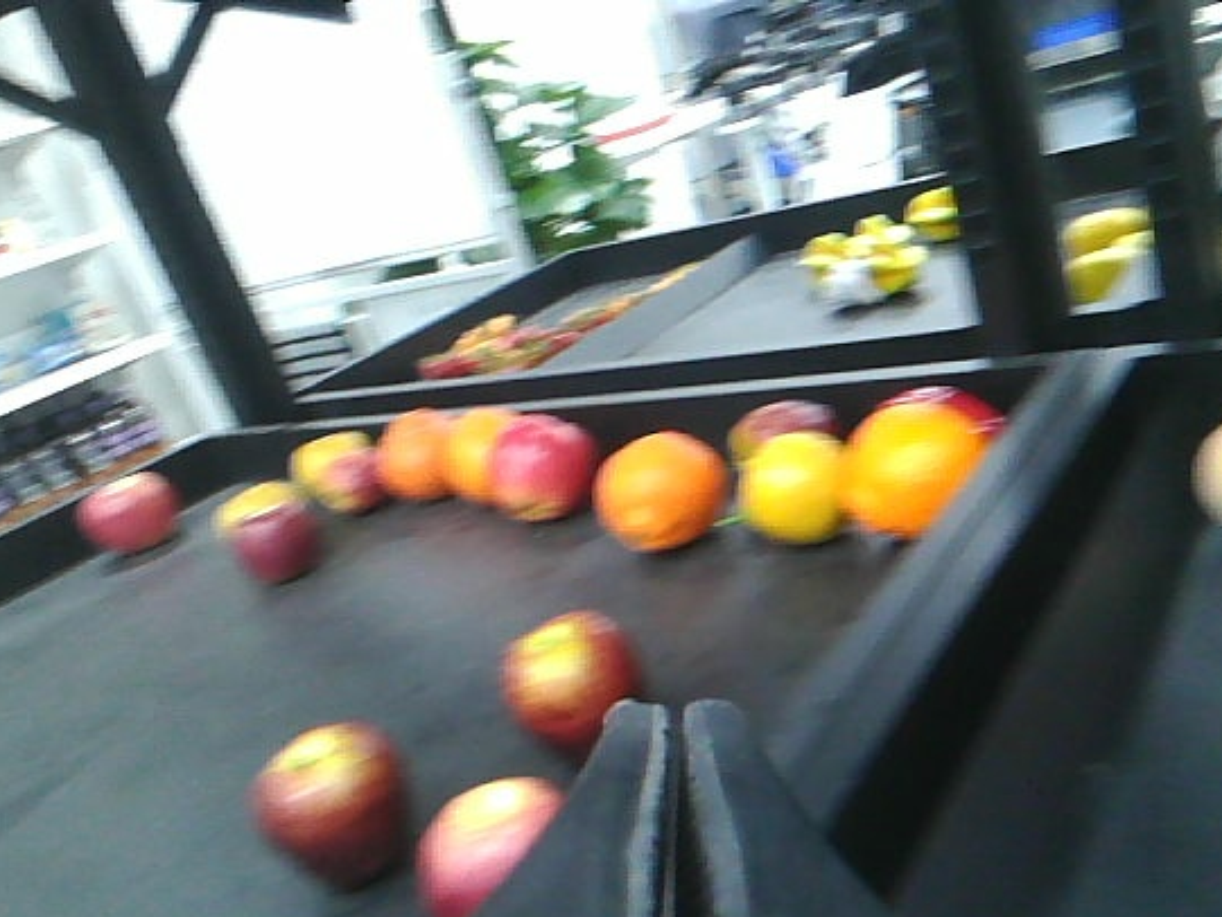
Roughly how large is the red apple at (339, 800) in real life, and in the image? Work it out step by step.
Physical span ≈ 8.4 cm
Edges: (284, 745), (396, 857)
Apparent span = √((396 − 284)² + (857 − 745)²) = 158 px
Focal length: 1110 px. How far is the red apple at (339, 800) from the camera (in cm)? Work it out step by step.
Distance = focal length × physical span / apparent span = 1110 × 8.4 / 158 = 59.0 cm
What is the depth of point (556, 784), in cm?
63.0
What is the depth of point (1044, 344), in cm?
86.8
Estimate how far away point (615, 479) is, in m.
0.866
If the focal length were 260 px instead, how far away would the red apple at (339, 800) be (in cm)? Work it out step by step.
Distance = focal length × physical span / apparent span = 260 × 8.4 / 158 = 13.8 cm
